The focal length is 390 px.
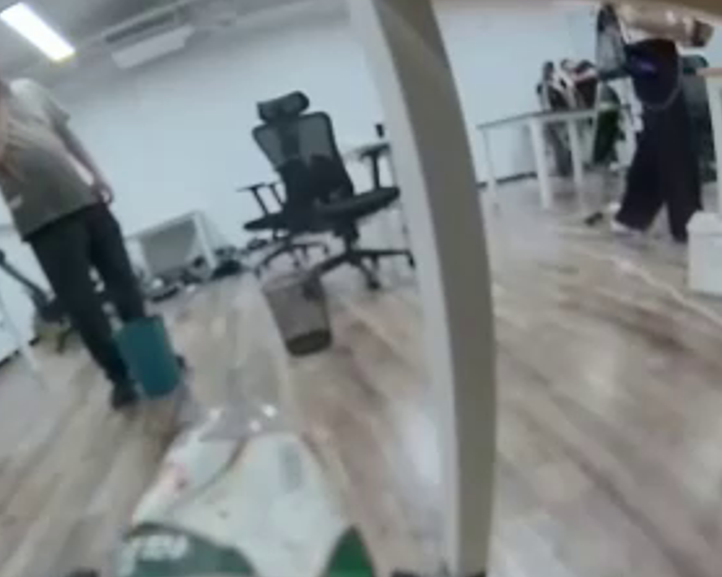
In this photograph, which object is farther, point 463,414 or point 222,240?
point 222,240

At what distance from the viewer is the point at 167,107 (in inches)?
177.12

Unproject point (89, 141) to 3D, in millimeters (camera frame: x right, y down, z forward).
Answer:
(-3319, -2114, 4271)

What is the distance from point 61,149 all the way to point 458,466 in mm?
1647

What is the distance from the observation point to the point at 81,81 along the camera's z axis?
4.126 metres

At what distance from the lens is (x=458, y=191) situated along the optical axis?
32.7 centimetres

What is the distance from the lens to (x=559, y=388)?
889 mm

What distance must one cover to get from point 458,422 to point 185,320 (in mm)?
2380

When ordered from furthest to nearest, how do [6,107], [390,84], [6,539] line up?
[6,107] > [6,539] > [390,84]

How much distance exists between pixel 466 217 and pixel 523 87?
21.125ft

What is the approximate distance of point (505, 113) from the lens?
222.52 inches

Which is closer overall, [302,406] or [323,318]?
[302,406]

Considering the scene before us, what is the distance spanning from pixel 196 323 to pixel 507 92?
215.26 inches

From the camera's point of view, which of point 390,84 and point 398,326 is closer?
point 390,84

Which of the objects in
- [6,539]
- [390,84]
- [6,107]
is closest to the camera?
[390,84]

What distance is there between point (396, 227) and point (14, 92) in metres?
3.289

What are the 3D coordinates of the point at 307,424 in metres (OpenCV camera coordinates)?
(-0.124, 0.340, 0.937)

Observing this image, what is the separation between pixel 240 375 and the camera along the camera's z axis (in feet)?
4.346

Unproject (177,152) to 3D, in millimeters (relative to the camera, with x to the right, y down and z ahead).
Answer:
(-2192, -1828, 4601)

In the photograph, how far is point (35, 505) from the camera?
708 millimetres

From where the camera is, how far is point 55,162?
1168 mm

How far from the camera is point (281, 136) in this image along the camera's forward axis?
230.2 cm

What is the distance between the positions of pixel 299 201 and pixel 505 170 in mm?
4590
